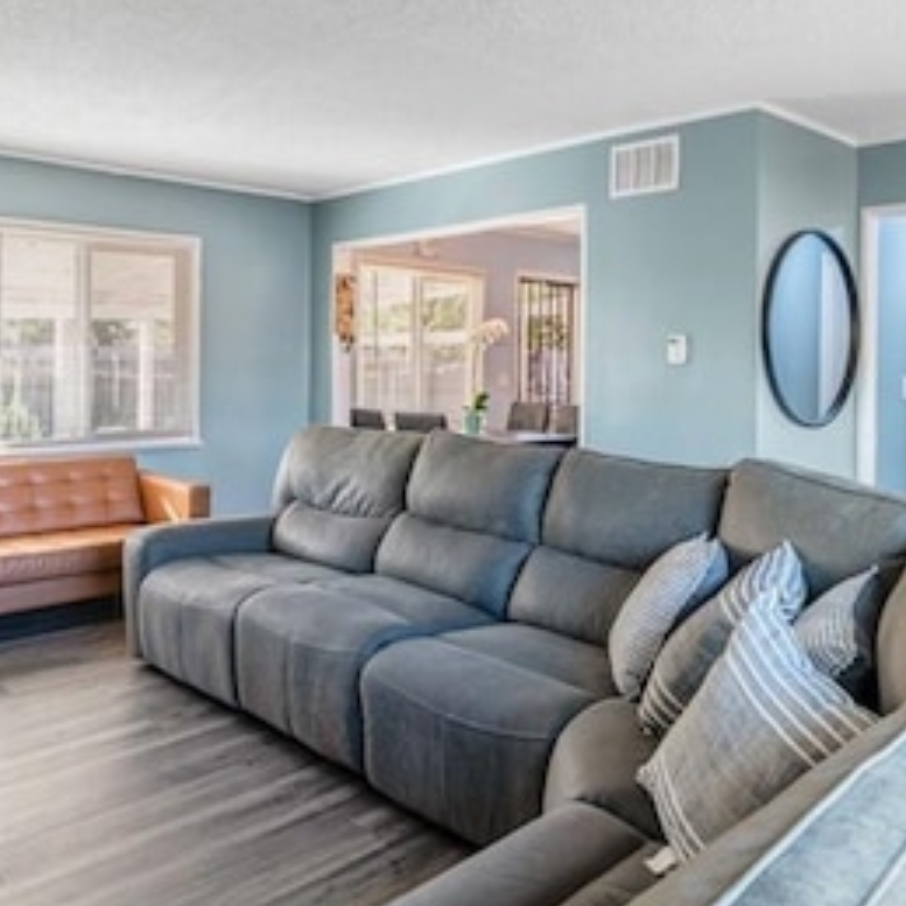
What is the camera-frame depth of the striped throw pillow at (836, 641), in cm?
196.5
